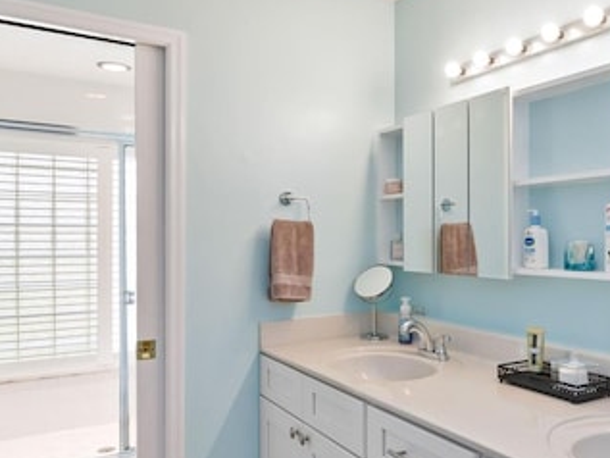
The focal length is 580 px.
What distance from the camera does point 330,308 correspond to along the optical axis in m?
2.43

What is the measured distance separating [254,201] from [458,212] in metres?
0.79

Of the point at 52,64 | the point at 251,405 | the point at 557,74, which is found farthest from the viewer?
the point at 52,64

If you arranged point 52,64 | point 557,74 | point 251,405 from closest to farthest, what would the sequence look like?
point 557,74, point 251,405, point 52,64

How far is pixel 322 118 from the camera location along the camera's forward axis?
8.02ft

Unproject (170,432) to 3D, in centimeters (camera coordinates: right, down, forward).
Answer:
(-46, 72, 215)

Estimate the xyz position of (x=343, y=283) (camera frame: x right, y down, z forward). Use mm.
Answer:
(172, 234, 2457)

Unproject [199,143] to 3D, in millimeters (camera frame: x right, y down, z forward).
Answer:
(-363, -305, 2234)

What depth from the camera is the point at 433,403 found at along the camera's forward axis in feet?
4.71

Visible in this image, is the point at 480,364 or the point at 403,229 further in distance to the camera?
the point at 403,229

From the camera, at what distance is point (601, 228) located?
155 cm

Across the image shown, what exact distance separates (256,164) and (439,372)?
1061 millimetres

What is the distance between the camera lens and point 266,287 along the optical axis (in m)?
2.31

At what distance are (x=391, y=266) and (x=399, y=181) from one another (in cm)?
36

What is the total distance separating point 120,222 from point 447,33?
7.52ft

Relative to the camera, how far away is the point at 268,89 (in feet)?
7.73

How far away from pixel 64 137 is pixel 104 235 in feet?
1.92

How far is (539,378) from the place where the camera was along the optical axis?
1.50 meters

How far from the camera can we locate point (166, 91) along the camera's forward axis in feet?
7.26

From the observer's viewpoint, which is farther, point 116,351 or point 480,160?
point 116,351

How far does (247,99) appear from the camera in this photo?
2.32 meters

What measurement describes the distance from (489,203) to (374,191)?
742 millimetres
